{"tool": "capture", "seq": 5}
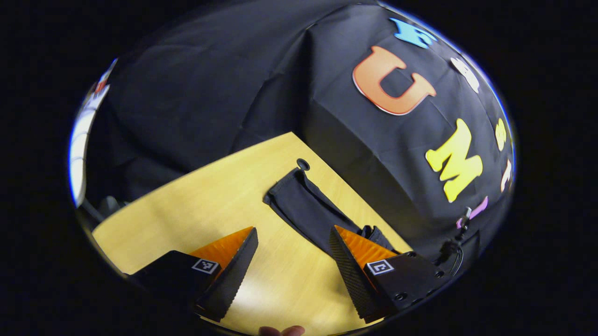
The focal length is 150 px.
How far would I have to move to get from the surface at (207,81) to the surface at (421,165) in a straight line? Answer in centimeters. 90.5 cm
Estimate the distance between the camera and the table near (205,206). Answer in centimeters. 21.5 cm
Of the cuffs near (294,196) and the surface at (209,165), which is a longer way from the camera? The cuffs near (294,196)
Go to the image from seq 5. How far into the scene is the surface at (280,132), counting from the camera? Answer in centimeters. 66.3 cm
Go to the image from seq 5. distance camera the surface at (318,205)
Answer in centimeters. 38.8 cm
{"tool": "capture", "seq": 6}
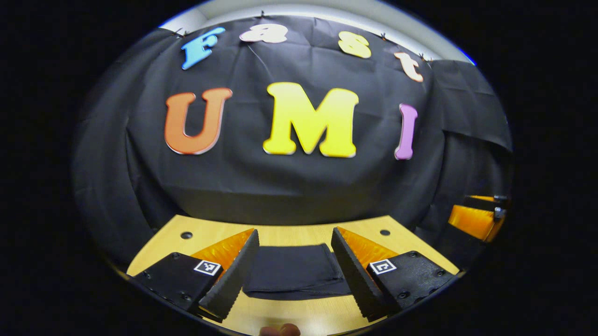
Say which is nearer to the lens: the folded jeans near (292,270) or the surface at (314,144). The folded jeans near (292,270)
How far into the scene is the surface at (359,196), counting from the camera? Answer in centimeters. 55.7 cm
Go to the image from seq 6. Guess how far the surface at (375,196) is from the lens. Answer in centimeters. 58.1 cm
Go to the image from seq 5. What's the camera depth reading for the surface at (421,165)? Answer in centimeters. 44.5 cm
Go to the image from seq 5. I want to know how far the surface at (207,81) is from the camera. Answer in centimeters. 38.3 cm
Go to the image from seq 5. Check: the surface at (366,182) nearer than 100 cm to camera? Yes
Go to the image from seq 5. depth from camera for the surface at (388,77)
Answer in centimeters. 37.1 cm
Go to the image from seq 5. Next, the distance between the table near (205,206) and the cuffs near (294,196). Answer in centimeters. 20.8 cm
